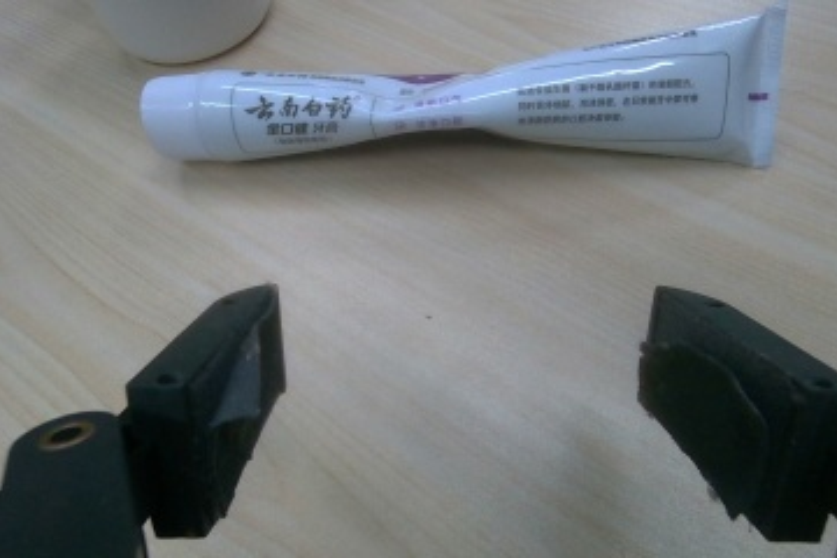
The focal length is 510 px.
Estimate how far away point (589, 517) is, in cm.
11.6
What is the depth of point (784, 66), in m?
0.18
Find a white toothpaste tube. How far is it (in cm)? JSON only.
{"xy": [670, 94], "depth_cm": 14.7}
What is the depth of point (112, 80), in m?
0.21
